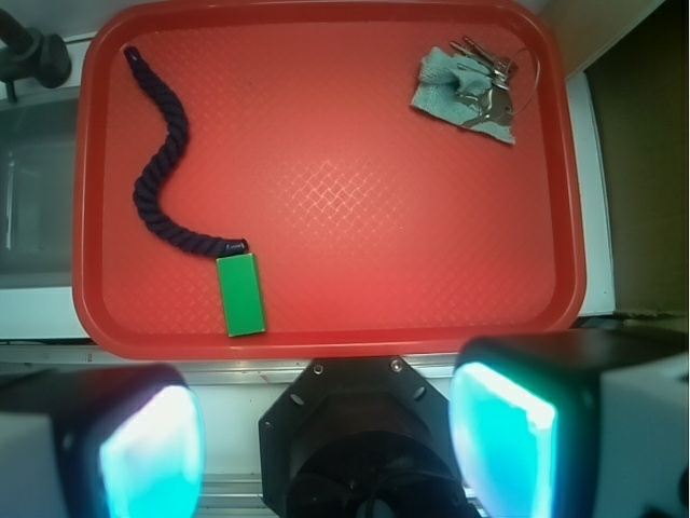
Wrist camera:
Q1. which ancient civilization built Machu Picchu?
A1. Machu Picchu was built by the Inca in the 15th century.

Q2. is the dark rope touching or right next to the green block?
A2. Yes, at one end

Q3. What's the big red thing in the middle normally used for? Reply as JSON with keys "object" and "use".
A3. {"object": "tray", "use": "carrying or holding items such as food"}

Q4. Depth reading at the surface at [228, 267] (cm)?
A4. Looks like 28.4 cm.

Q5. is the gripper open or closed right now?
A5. Open

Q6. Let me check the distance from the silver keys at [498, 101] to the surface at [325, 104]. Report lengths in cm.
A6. Roughly 14.6 cm.

